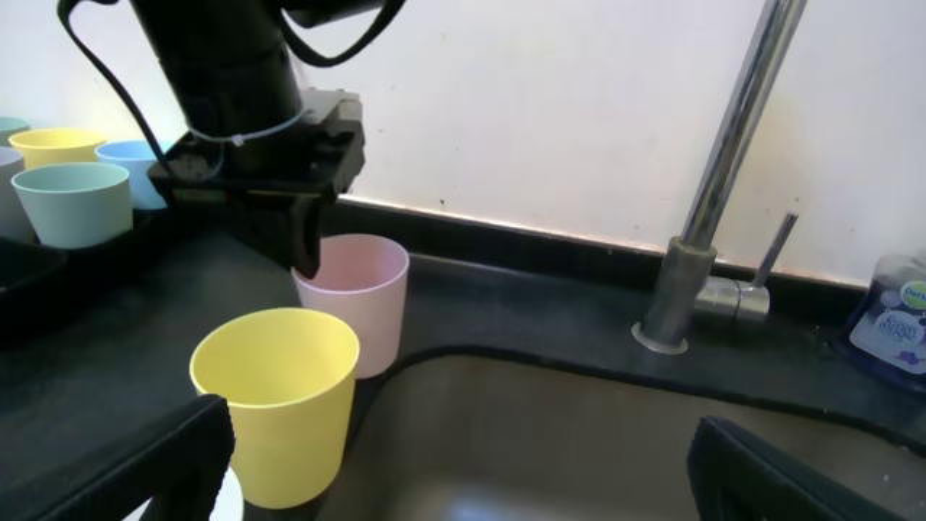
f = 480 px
From fingertips to the faucet, what's the distance?
33.4 centimeters
How far must the arm move sideways so the gripper is aligned with the yellow cup at 275,361?
Left: 10.6 centimeters
How far does the arm still need to advance before the fingertips are even with the yellow cup at 275,361?
13.6 centimeters
